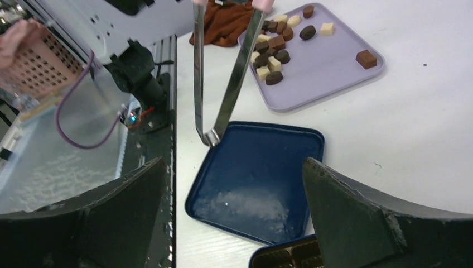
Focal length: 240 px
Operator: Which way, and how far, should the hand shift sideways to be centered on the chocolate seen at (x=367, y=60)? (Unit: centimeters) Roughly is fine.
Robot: right by 24
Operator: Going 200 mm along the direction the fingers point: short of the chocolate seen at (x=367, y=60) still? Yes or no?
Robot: Yes
